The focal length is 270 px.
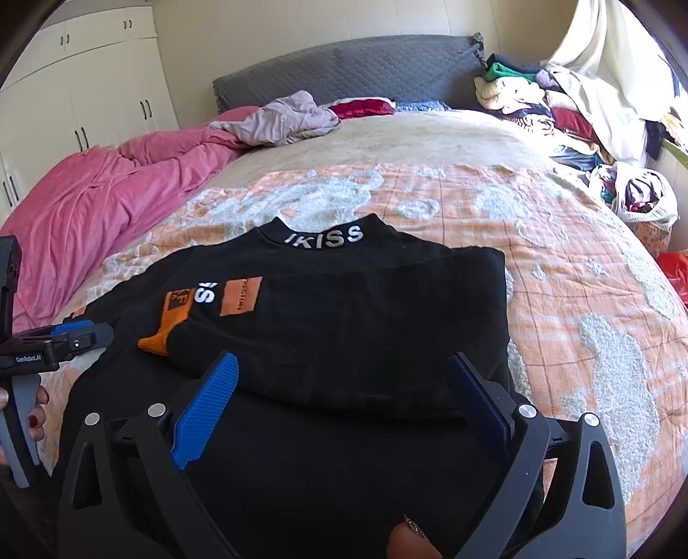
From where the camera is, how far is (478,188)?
382 mm

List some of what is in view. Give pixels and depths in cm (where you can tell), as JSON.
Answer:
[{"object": "folded sleeve", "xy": [365, 327], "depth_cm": 20.4}, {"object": "grey headboard", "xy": [344, 73], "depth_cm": 147.0}, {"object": "pink duvet", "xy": [107, 193]}]

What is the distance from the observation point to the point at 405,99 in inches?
58.41

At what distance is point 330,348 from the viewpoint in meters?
0.192

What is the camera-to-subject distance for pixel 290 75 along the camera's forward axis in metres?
1.546

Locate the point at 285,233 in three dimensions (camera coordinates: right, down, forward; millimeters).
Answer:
(-71, -61, 323)

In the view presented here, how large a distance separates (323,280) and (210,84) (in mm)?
2730

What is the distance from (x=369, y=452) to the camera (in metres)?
0.131

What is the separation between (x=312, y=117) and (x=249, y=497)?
1211 mm

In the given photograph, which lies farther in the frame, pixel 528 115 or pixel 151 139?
pixel 528 115

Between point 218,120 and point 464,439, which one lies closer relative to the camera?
point 464,439

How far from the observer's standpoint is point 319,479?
119mm

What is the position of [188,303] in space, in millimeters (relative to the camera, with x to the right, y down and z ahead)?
(-163, 23, 245)

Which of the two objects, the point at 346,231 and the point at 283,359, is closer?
the point at 283,359

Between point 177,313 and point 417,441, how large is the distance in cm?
25.0

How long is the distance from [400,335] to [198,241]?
14.37 inches

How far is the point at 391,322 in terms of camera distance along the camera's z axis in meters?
0.203

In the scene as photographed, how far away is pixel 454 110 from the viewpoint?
1.271 m
